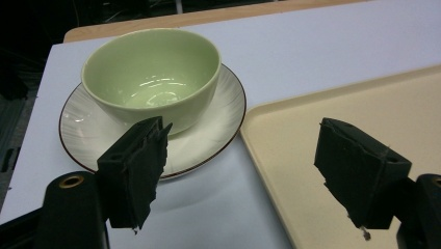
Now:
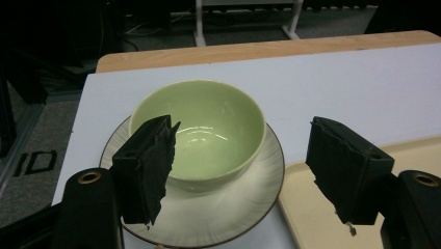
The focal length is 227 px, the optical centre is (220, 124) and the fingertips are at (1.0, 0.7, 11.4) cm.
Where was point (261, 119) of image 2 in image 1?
[217, 59]
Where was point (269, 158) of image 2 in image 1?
[233, 102]
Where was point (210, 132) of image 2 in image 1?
[174, 82]
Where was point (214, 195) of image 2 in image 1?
[179, 139]
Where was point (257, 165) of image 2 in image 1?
[222, 110]
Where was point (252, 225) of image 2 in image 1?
[210, 156]
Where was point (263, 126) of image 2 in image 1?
[218, 63]
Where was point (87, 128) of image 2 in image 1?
[52, 92]
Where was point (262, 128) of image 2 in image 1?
[217, 64]
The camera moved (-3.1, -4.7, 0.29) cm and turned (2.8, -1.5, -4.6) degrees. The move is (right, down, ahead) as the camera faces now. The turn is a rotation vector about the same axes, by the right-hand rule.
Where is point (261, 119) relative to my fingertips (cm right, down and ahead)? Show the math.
Match in image 1: (217, 59)
Lens distortion: small
Without the rotation = (217, 59) rotated by (-2.8, 1.5, 4.6) degrees = (228, 71)
Disparity in y = 71 - 119 = -48 px
Pixels from centre = 71 - 124 = -53 px
Depth = (focal length * move down - pixels from centre * move ahead) / disparity = (227 * (-4.7) - (-53) * 0.29) / (-48) = (-1066.9 - (-15.37)) / (-48) = -1051.53 / (-48) = 21.9 cm
Right of the camera = (x - centre x) * depth / focal length = (261 - 220) * 21.9 / 227 = 4.0 cm
Down from the camera = (y - centre y) * depth / focal length = (119 - 124) * 21.9 / 227 = -0.5 cm
From the fingertips = (right, down, depth) - fingertips = (4.0, -0.5, 21.9) - (1.0, 0.7, 11.4) = (3.0, -1.2, 10.5) cm
Between the fingers? no
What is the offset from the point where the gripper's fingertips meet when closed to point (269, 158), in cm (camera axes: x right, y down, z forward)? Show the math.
Match in image 1: (233, 102)
Lens distortion: small
Without the rotation = (233, 102) rotated by (-2.8, 1.5, 4.6) degrees = (240, 114)
Disparity in y = 114 - 158 = -44 px
Pixels from centre = 114 - 124 = -10 px
Depth = (focal length * move down - pixels from centre * move ahead) / disparity = (227 * (-4.7) - (-10) * 0.29) / (-44) = (-1066.9 - (-2.9)) / (-44) = -1064 / (-44) = 24.2 cm
Right of the camera = (x - centre x) * depth / focal length = (269 - 220) * 24.2 / 227 = 5.2 cm
Down from the camera = (y - centre y) * depth / focal length = (158 - 124) * 24.2 / 227 = 3.6 cm
From the fingertips = (right, down, depth) - fingertips = (5.2, 3.6, 24.2) - (1.0, 0.7, 11.4) = (4.2, 2.9, 12.8) cm
Between the fingers? no
